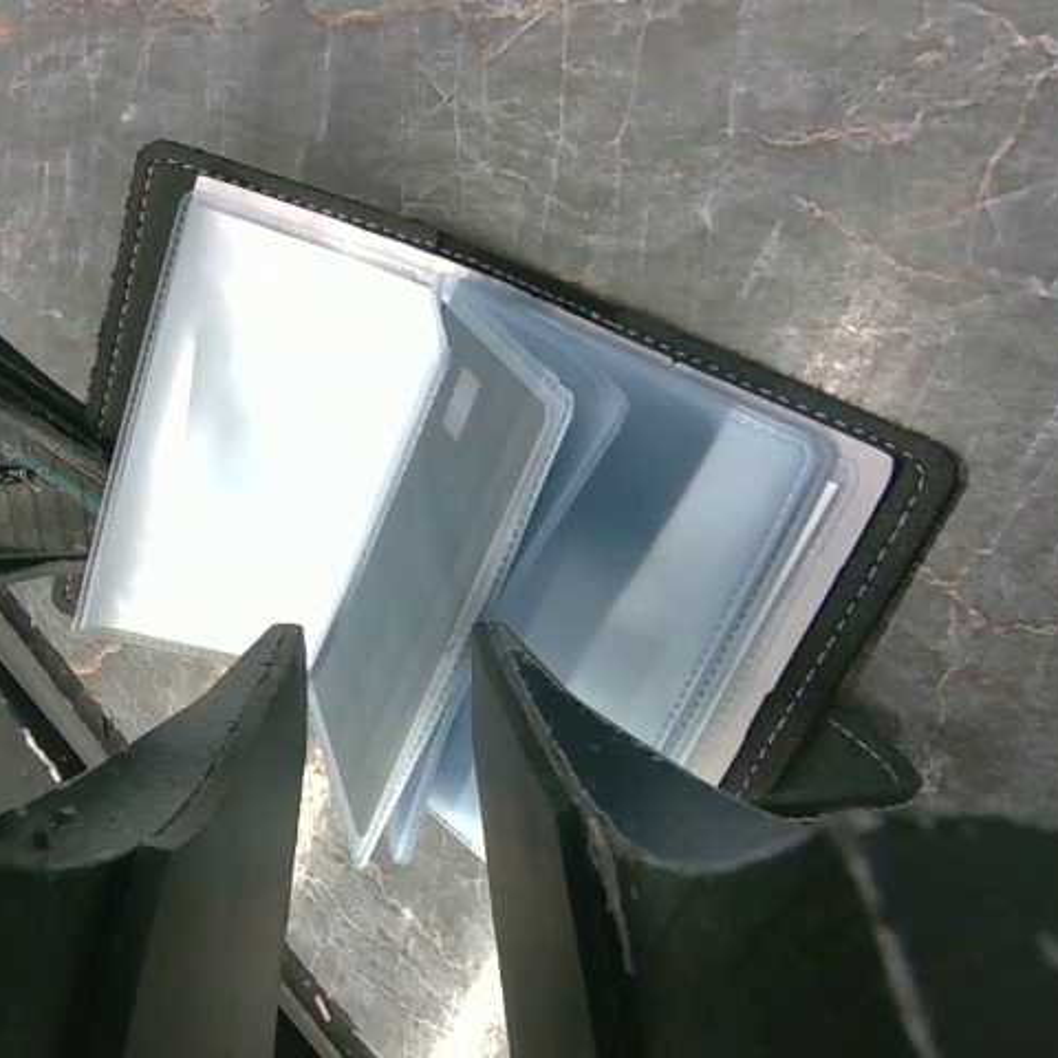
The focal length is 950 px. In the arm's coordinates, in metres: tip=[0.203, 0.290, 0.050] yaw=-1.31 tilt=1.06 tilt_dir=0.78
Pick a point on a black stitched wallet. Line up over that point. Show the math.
Black stitched wallet: at (618, 472)
Spot straight below the gripper: (444, 633)
Error right in the picture ≈ 0.018 m
Error up in the picture ≈ 0.027 m
Picture right, in the arm's axes = (cos(yaw), sin(yaw)) = (cos(-1.31), sin(-1.31)) = (0.258, -0.966)
Picture up, in the arm's axes = (-sin(yaw), cos(yaw)) = (0.966, 0.258)
Move = error right × picture right + error up × picture up = 0.018 × (0.258, -0.966) + 0.027 × (0.966, 0.258) = (0.031, -0.010) m
Target = tip + move = (0.203, 0.290) + (0.031, -0.010) = (0.234, 0.280) m
Length of the move = √(0.031² + (-0.010)²) = 0.033 m
Lined up before the move (within 0.02 m)? 0.033 ≥ 0.02, so no
